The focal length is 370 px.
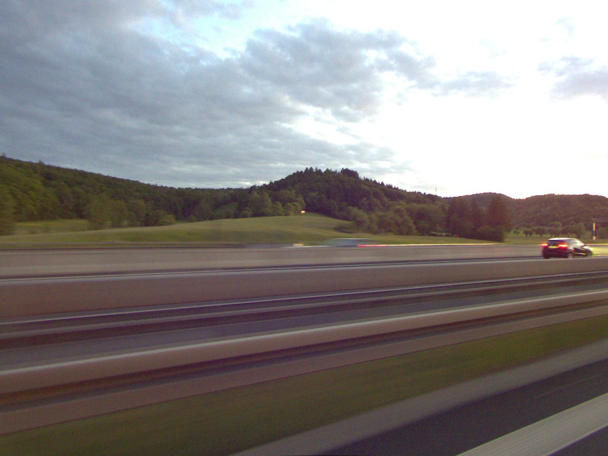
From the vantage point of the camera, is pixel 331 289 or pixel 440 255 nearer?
pixel 331 289

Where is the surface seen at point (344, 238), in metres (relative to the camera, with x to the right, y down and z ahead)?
(8.00, 2.06, 73.52)

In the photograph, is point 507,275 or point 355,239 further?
point 355,239

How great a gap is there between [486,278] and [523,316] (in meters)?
0.60

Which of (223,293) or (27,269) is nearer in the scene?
(223,293)

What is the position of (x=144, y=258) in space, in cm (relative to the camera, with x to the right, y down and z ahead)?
(-696, 129, 1693)

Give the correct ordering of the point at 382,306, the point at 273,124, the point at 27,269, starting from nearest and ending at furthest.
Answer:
the point at 273,124, the point at 382,306, the point at 27,269

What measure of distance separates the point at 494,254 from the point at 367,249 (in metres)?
11.9

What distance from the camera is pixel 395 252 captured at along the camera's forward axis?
23.4 meters

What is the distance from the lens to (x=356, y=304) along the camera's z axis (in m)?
6.54

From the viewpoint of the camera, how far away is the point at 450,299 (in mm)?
7413

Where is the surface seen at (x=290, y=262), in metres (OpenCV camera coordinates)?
(-0.67, 1.76, 19.94)

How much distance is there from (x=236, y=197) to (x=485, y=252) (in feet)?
87.0

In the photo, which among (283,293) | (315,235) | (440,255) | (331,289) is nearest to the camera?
(283,293)

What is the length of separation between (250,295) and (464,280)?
2.32 m

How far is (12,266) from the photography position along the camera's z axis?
1485 centimetres

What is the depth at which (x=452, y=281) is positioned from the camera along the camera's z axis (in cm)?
371

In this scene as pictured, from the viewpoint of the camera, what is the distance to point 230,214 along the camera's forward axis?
5.34m

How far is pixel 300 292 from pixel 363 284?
0.61 metres

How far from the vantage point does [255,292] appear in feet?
9.13

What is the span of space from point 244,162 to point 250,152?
0.15 metres

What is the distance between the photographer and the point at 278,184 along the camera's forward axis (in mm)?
5276

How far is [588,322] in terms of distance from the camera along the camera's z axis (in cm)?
539
